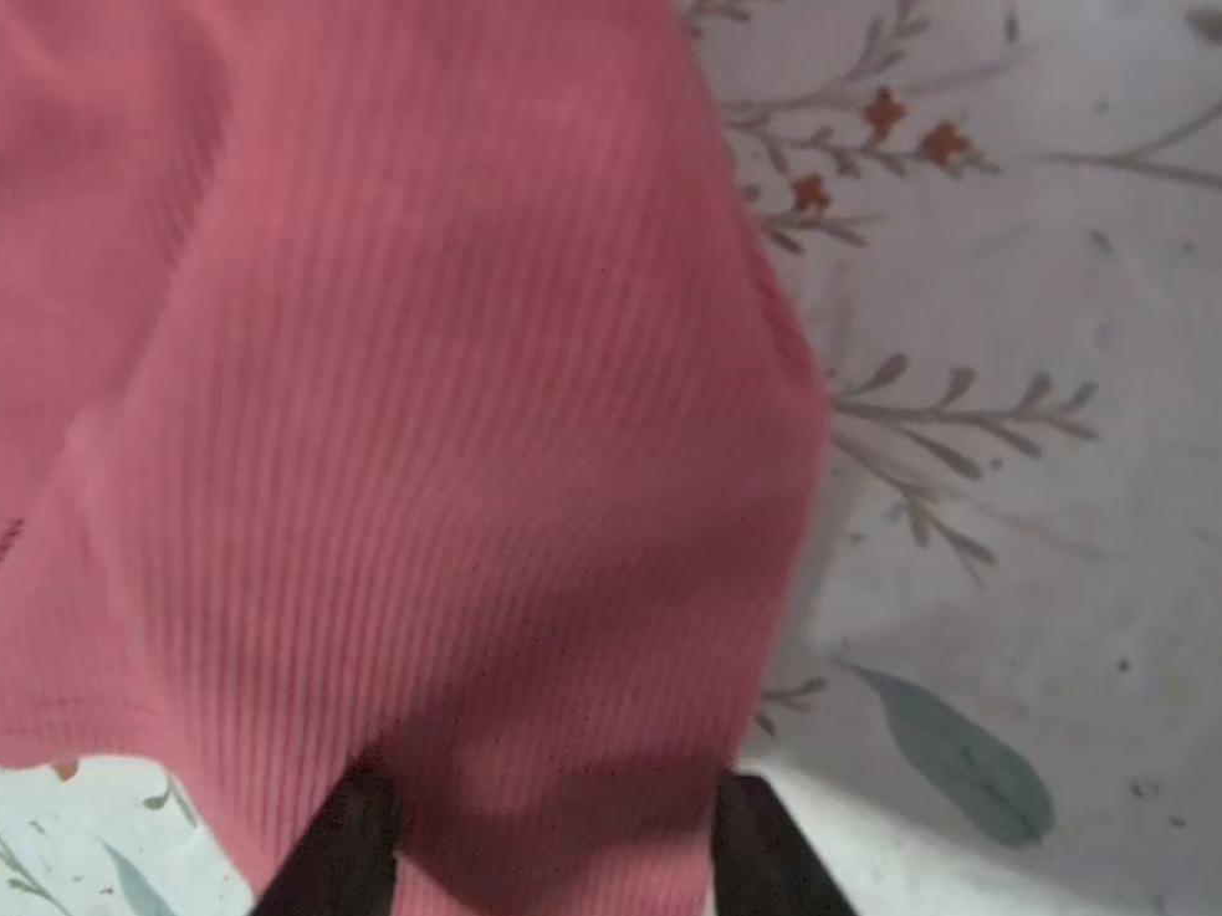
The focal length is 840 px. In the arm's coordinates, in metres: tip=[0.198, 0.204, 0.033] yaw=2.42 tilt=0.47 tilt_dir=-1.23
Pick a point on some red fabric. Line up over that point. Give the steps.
Red fabric: at (27, 44)
Going straight down, the gripper lands at: (546, 823)
Offset right in the image ~ -0.054 m
Offset up in the image ~ 0.079 m
Image right, in the arm's axes = (cos(yaw), sin(yaw)) = (cos(2.42), sin(2.42)) = (-0.751, 0.661)
Image up, in the arm's axes = (-sin(yaw), cos(yaw)) = (-0.661, -0.751)
Move = offset right * image right + offset up * image up = -0.054 * (-0.751, 0.661) + 0.079 * (-0.661, -0.751) = (-0.012, -0.095) m
Goal = tip + move = (0.198, 0.204) + (-0.012, -0.095) = (0.186, 0.109) m
Length of the move = sqrt((-0.012)**2 + (-0.095)**2) = 0.096 m
Lined up before moving (within 0.02 m)? 0.096 >= 0.02, so no
